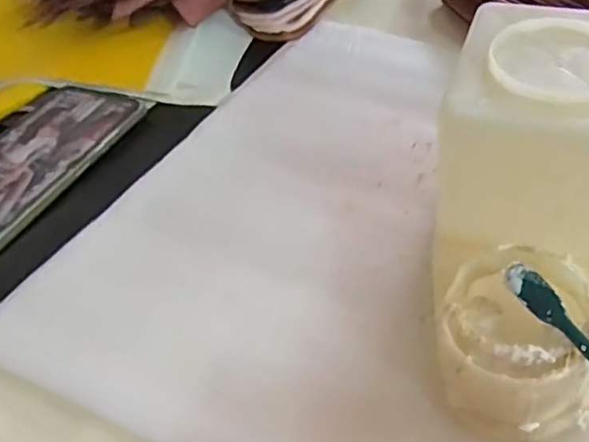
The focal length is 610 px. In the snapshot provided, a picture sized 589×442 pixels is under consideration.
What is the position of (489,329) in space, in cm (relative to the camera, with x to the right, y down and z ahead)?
(9.2, 5.1, 27.6)

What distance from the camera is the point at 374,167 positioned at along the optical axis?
402mm

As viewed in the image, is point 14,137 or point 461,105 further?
point 14,137

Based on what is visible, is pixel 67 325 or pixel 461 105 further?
pixel 67 325

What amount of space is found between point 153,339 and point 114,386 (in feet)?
0.096

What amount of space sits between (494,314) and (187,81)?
325 millimetres

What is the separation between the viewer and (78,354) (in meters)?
0.347

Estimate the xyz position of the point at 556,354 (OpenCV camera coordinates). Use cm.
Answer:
(11.1, 5.7, 24.3)

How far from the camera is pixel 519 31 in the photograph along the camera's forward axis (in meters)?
0.286

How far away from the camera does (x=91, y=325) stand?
356 millimetres

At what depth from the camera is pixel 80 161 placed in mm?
450

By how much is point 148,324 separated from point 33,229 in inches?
4.63

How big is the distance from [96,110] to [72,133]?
0.027 meters

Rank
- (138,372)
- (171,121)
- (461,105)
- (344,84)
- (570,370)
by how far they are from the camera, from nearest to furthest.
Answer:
(570,370), (461,105), (138,372), (344,84), (171,121)

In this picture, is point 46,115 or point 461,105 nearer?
point 461,105

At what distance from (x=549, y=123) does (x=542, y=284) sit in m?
0.070

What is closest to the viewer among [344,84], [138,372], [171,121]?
[138,372]

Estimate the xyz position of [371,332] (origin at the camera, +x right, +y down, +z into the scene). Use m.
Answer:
(0.042, 0.059, 0.320)

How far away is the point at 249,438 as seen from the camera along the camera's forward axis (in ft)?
0.994

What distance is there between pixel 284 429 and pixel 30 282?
0.171m

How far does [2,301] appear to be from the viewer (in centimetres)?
36.7

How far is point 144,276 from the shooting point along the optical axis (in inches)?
14.67

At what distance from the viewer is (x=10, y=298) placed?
0.368 m
